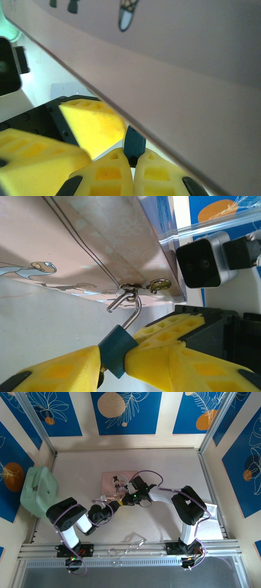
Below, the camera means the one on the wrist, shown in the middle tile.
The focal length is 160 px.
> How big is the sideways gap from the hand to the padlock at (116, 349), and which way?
My estimate is 10 mm left.
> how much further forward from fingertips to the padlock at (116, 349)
Approximately 6 mm.
